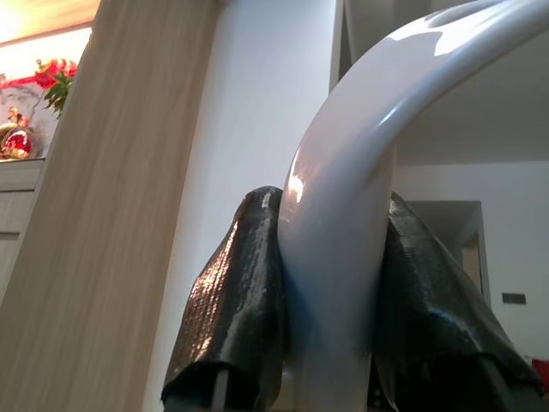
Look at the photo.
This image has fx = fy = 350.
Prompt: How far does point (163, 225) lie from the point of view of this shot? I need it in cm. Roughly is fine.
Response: 98 cm

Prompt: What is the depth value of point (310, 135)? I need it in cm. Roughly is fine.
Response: 7 cm

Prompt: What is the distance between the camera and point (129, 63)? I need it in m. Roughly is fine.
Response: 0.91 m

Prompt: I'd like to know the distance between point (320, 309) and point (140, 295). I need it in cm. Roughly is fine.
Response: 95 cm

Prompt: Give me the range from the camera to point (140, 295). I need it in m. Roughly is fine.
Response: 0.90 m

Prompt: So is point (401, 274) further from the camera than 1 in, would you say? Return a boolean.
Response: true

